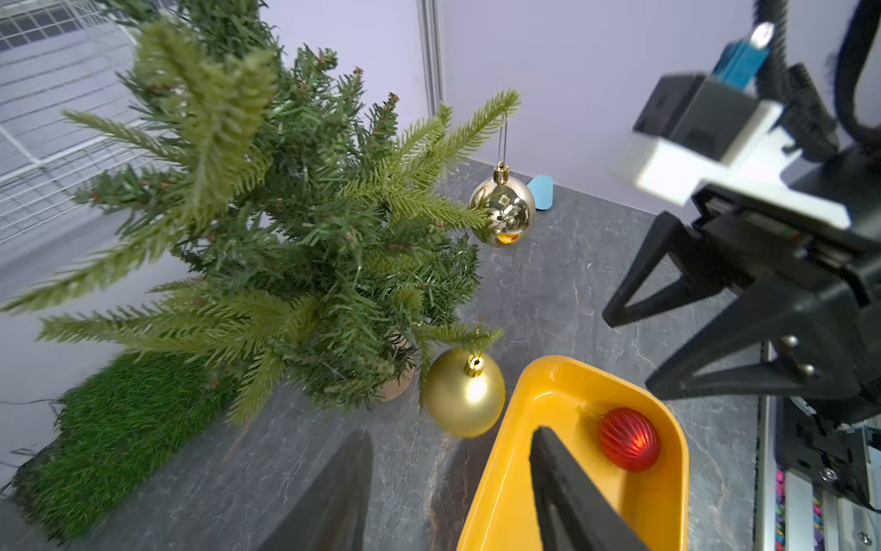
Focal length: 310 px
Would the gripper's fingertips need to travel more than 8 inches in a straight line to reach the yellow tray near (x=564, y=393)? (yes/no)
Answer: Yes.
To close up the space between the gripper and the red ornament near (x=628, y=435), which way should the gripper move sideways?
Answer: right
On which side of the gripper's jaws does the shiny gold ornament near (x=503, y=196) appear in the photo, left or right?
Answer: right
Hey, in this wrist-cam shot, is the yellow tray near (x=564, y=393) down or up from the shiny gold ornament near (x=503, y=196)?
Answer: down
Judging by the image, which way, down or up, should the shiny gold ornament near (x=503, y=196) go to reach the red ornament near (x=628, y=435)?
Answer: down
